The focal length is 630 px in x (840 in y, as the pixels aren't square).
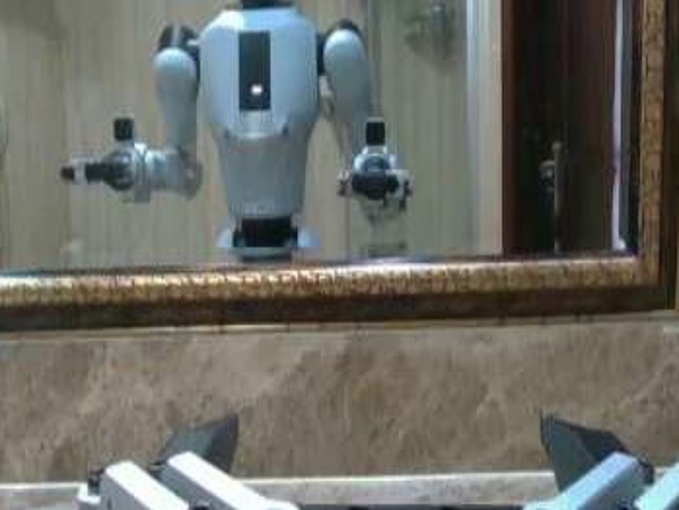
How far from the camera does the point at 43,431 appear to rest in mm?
711

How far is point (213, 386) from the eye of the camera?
697 millimetres

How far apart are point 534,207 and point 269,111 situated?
0.790 m

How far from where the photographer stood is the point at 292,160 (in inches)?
60.60

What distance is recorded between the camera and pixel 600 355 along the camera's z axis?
674mm

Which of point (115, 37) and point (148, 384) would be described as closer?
point (148, 384)

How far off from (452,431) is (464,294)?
114mm

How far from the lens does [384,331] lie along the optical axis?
681 mm

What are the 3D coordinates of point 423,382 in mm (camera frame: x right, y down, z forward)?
(91, 103, 685)

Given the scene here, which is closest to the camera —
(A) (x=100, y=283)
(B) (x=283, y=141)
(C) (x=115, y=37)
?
(A) (x=100, y=283)

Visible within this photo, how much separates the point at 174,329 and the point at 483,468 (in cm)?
35.5

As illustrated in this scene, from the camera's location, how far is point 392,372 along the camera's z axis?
0.685 metres

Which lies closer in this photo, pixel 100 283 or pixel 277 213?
pixel 100 283

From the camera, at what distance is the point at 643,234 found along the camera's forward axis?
65.9 cm

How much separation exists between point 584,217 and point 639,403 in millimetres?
997

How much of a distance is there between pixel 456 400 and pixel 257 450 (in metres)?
0.220

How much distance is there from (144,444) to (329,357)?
0.217 meters

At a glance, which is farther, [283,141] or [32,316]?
[283,141]

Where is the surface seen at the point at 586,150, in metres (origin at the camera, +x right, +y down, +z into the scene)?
(0.624, -0.197, 1.569)

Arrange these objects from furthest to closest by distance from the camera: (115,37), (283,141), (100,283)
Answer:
(115,37), (283,141), (100,283)

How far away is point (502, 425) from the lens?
2.249 ft

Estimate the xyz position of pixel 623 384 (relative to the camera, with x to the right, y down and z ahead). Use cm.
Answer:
(30.8, 10.5, 67.6)

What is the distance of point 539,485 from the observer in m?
0.660
